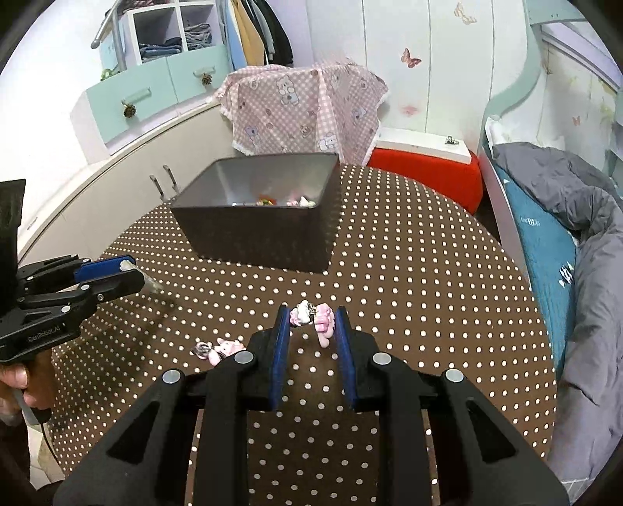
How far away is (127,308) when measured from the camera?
19.7cm

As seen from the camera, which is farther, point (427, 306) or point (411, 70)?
point (411, 70)

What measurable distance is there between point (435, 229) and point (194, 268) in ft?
0.823

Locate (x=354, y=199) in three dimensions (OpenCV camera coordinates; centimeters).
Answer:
(5.2, -6.3, 27.2)

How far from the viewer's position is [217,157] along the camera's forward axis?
95.4 cm

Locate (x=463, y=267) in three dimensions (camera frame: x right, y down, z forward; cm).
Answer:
(13.9, 1.3, 18.7)

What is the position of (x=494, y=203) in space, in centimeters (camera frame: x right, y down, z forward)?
(88.0, -24.0, 88.4)

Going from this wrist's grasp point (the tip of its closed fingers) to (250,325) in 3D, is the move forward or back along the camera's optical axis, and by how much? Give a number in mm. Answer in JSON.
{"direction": "forward", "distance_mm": 47}

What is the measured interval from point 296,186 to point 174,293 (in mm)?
169

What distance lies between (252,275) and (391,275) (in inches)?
4.80

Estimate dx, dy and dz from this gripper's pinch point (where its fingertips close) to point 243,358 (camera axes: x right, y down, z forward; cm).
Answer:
(-2.3, -0.1, -5.5)

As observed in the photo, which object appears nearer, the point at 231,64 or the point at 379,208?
the point at 379,208

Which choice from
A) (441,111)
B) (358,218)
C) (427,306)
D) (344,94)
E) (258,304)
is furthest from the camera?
(441,111)

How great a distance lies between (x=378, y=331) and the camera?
0.161 metres

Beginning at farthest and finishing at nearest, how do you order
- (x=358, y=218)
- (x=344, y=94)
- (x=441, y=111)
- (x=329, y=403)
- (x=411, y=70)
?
(x=441, y=111) > (x=411, y=70) > (x=344, y=94) > (x=358, y=218) > (x=329, y=403)

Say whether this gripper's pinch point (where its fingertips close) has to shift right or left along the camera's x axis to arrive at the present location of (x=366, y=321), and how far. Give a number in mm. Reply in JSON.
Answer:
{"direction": "right", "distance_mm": 40}

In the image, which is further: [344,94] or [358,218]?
[344,94]

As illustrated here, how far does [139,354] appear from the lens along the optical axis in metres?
0.161

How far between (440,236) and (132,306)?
0.327m

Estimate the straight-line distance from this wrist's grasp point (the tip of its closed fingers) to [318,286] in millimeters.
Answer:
66

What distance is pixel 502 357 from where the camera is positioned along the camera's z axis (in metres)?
0.124

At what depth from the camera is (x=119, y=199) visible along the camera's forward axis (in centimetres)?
59.1

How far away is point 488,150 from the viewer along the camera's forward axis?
982 millimetres

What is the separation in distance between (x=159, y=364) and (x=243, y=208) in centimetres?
14.6

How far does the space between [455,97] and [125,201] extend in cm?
173.1

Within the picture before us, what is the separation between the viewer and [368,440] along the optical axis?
4.29 inches

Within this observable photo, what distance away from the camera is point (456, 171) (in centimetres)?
106.5
